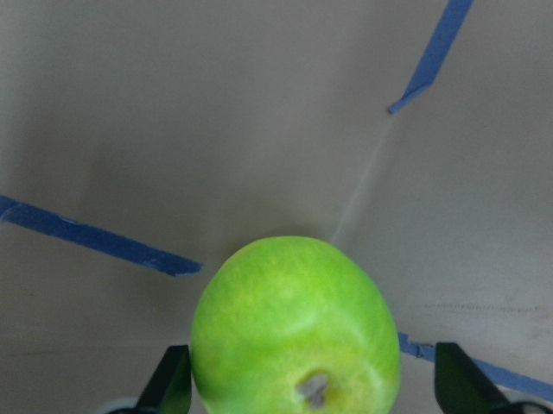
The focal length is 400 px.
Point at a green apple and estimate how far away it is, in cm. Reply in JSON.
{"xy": [295, 335], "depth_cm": 13.4}
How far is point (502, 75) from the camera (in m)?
0.177
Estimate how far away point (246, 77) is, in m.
0.164
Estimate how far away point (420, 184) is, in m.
0.185
